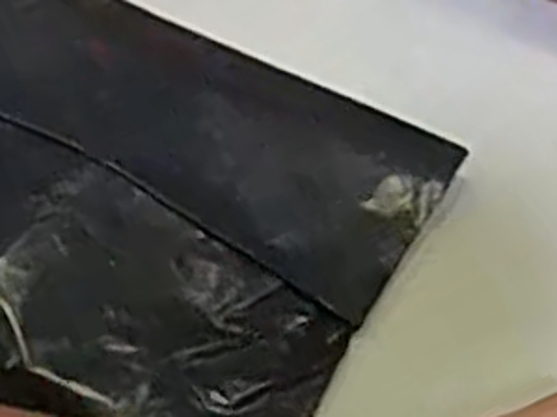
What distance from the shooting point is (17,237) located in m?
0.457

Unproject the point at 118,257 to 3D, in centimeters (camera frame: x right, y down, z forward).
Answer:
(-7.0, 2.1, 46.0)

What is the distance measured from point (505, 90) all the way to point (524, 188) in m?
0.060

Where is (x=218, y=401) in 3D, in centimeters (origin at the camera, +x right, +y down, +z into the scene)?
(-2.4, 7.8, 43.6)

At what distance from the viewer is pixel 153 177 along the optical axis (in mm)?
482

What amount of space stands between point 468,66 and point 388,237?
186 mm

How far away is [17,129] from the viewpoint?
48.8 centimetres

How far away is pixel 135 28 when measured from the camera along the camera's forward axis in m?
0.537

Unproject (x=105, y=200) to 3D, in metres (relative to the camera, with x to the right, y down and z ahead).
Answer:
(-0.077, -0.004, 0.471)

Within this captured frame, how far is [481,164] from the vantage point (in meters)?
0.642

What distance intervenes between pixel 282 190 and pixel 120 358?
0.357ft

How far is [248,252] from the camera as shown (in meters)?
0.474

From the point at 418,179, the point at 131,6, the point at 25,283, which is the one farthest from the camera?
the point at 131,6

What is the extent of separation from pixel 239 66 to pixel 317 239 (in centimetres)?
10.4

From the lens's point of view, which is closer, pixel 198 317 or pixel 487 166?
pixel 198 317

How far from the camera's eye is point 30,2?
54.0 centimetres

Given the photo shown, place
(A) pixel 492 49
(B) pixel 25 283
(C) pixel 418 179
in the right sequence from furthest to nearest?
1. (A) pixel 492 49
2. (C) pixel 418 179
3. (B) pixel 25 283

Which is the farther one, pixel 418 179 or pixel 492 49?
pixel 492 49

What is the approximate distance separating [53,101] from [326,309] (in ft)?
0.534

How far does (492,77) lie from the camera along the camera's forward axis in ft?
2.058

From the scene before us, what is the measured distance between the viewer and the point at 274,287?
46.8 centimetres

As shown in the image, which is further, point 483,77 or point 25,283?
point 483,77

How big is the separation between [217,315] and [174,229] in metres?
0.044
